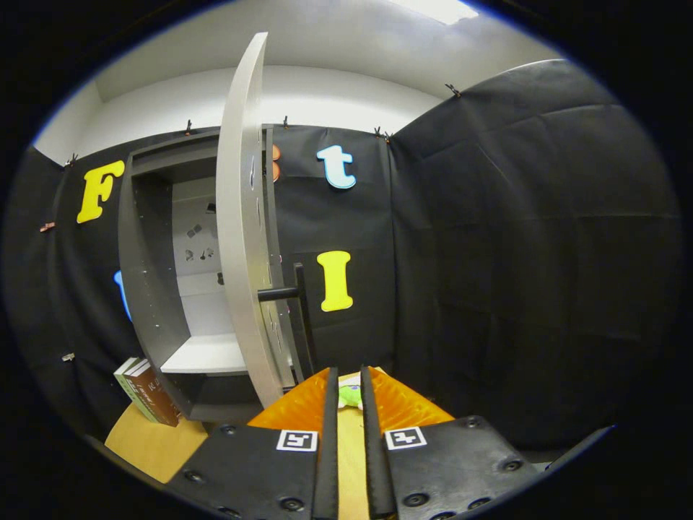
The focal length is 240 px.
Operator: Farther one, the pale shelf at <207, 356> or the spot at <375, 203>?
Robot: Probably the spot at <375, 203>.
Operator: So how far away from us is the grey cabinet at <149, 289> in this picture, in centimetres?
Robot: Depth: 46.1 centimetres.
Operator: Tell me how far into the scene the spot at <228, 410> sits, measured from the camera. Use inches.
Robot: Maybe 19.3 inches.
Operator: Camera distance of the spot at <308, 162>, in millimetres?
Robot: Estimated at 1043 millimetres.
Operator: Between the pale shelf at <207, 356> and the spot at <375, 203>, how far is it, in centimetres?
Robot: Estimated: 105.3 centimetres.
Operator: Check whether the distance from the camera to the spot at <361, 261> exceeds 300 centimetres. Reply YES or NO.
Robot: NO
